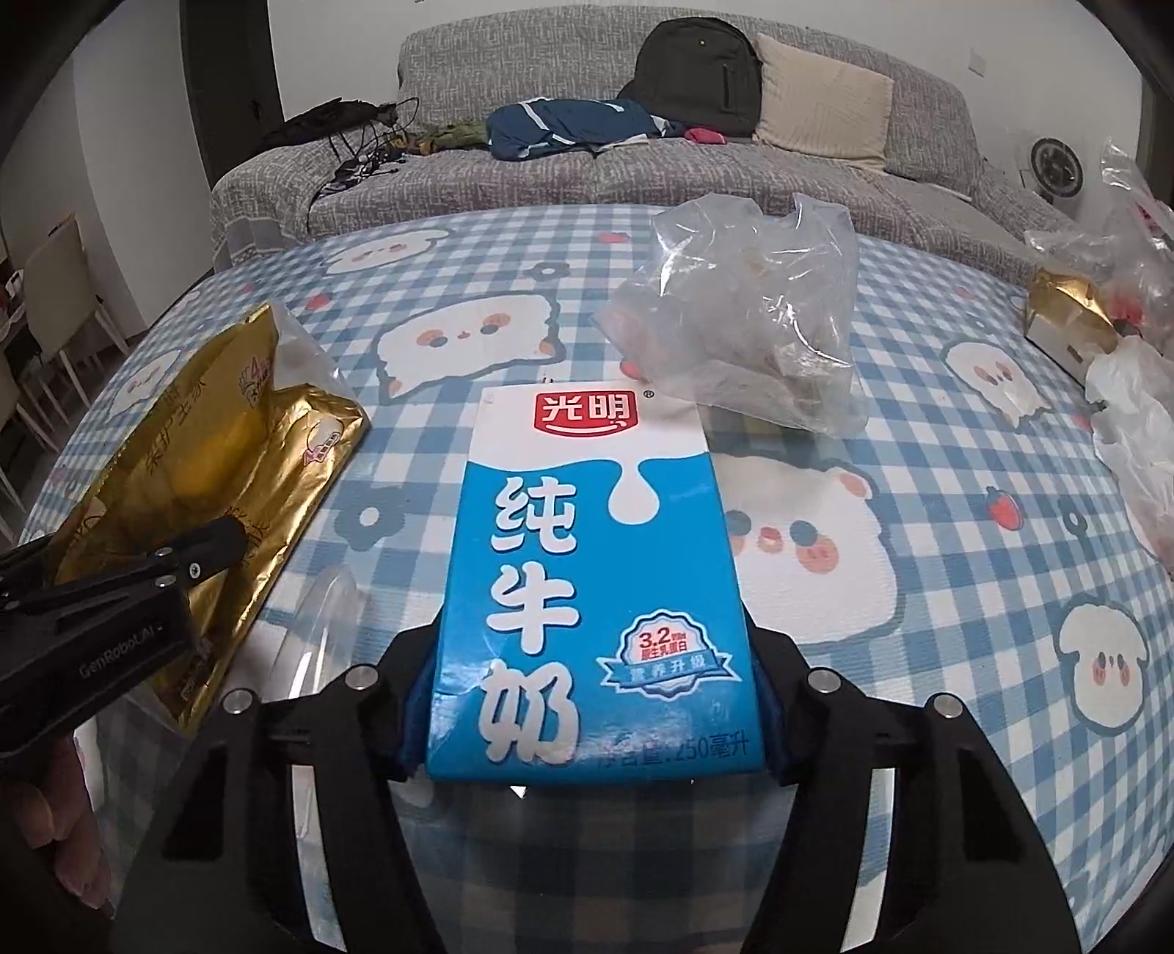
If an object at the centre and the yellow wrapper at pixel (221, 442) were listed from right to left, would the yellow wrapper be listed before or after the centre object? after
Someone sees this photo directly on a screen. Which half, right or left, should they look at to find the yellow wrapper? left
